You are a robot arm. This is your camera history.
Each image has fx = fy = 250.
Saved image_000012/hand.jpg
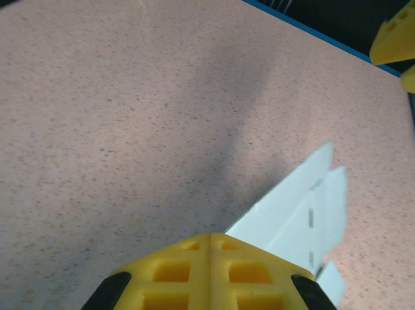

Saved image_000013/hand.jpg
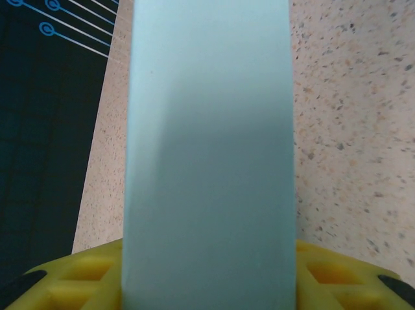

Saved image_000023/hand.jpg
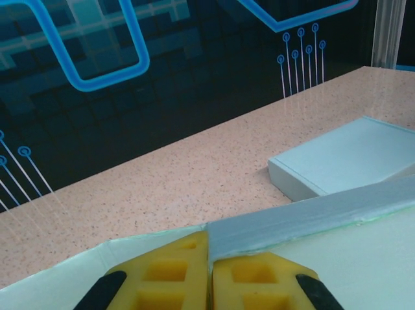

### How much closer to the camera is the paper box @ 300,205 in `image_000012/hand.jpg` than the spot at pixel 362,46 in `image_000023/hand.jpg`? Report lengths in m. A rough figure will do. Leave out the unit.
0.39

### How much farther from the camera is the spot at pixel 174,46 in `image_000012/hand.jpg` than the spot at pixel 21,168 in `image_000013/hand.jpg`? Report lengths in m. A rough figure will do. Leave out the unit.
0.11

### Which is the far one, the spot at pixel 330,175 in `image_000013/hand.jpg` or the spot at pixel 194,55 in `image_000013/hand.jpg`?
spot at pixel 330,175 in `image_000013/hand.jpg`

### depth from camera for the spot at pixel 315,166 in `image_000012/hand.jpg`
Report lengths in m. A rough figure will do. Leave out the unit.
0.22

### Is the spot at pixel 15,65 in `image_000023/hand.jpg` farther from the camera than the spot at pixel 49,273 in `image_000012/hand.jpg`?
Yes

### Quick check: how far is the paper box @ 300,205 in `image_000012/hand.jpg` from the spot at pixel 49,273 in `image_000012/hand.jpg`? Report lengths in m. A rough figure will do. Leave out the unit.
0.22

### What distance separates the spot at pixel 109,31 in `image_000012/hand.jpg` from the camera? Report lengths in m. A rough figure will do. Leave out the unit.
0.40

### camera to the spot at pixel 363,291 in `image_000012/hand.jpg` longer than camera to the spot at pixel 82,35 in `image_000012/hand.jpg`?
No

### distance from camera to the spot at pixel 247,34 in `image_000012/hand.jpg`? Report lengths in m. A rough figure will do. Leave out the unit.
0.51

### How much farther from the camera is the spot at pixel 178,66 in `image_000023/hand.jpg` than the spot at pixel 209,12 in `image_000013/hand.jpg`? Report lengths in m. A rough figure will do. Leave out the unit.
0.39

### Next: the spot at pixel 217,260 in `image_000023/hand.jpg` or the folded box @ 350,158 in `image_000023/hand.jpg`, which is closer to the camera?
spot at pixel 217,260 in `image_000023/hand.jpg`

